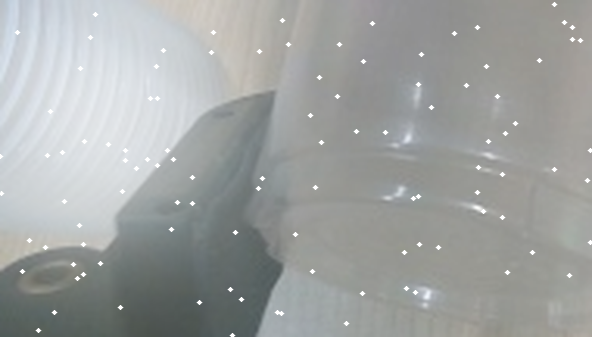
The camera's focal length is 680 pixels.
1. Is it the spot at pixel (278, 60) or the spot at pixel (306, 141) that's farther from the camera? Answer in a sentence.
Comparing the spot at pixel (278, 60) with the spot at pixel (306, 141), the object at greater depth is the spot at pixel (278, 60).
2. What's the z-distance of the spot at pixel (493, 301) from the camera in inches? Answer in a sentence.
The spot at pixel (493, 301) has a depth from the camera of 3.4 inches.
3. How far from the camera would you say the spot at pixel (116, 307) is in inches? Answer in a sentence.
The camera sees the spot at pixel (116, 307) at a depth of 2.7 inches.
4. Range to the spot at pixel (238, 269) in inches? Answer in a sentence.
The depth of the spot at pixel (238, 269) is 3.3 inches.
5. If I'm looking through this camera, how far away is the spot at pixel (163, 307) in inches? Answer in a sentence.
The spot at pixel (163, 307) appears at a camera distance of 3.0 inches.
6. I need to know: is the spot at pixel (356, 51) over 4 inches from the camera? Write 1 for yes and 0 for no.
0
